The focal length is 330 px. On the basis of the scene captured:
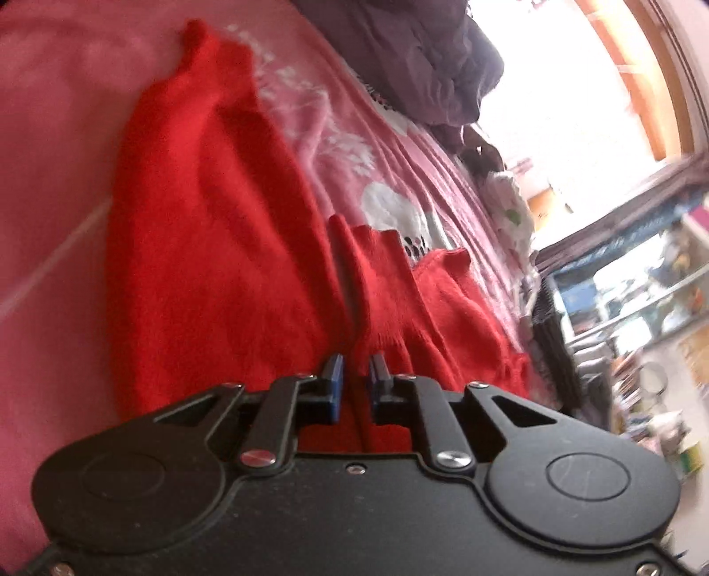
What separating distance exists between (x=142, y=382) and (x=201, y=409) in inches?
1.13

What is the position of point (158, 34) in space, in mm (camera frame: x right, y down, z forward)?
(-130, -165, 139)

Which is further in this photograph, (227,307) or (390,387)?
(227,307)

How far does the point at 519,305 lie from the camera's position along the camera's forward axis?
20.50 inches

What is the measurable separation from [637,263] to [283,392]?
2.460m

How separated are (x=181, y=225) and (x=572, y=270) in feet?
7.858

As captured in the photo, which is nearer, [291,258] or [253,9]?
[291,258]

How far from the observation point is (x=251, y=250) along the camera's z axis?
0.146 m

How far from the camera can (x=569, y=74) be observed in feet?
7.494

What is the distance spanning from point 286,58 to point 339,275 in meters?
0.244

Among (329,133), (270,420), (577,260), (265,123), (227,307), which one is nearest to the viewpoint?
(270,420)

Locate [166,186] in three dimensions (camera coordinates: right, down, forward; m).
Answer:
(-0.078, -0.041, 0.116)

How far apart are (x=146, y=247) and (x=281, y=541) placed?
0.346 ft

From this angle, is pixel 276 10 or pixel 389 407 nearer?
pixel 389 407

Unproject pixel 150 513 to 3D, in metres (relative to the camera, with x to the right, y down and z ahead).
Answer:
(-0.036, 0.039, 0.038)

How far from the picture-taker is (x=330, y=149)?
24.9 cm

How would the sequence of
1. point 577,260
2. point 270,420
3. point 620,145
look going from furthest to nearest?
1. point 620,145
2. point 577,260
3. point 270,420

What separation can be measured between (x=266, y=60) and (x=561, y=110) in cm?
354.4

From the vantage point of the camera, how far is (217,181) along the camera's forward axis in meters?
0.143

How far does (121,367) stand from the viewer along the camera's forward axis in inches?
3.34

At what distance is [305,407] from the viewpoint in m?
0.091

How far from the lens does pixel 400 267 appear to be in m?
0.219

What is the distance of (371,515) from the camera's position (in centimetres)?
4.6
